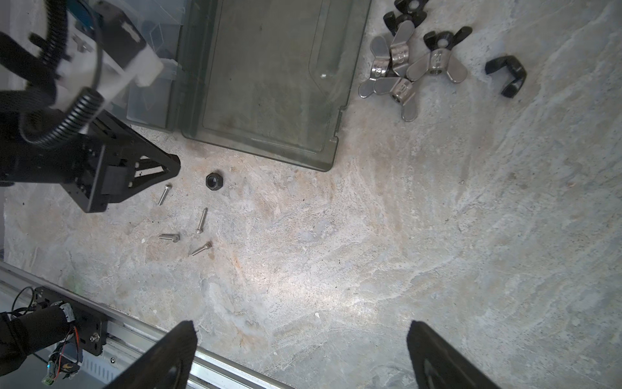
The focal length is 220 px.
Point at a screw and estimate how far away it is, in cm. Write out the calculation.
Position in the image: (199, 229)
Edge pixels: (198, 233), (207, 208)
Size in pixels = √((207 − 198)² + (233 − 208)²) = 27 px
True size ≈ 3.7 cm
Depth = focal length × true size / size in pixels = 220 × 3.7 / 27 = 30.1 cm
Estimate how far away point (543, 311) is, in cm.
20.8
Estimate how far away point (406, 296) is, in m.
0.24
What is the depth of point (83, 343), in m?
0.41
